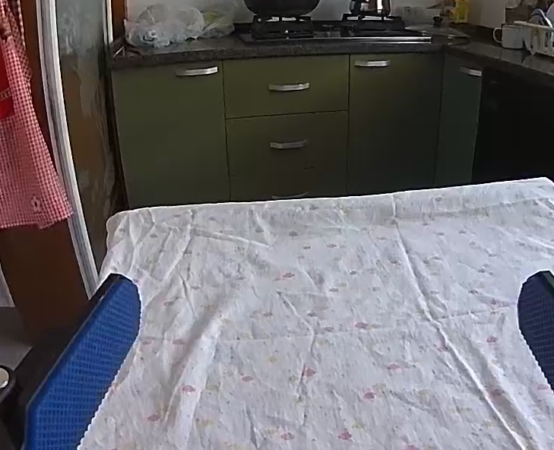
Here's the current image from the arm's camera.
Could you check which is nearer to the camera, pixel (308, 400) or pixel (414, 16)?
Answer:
pixel (308, 400)
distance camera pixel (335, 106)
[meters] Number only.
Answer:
1.69
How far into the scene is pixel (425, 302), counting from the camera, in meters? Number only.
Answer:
0.44
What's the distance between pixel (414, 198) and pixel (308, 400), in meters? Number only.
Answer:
0.34
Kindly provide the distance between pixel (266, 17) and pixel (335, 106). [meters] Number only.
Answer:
0.46
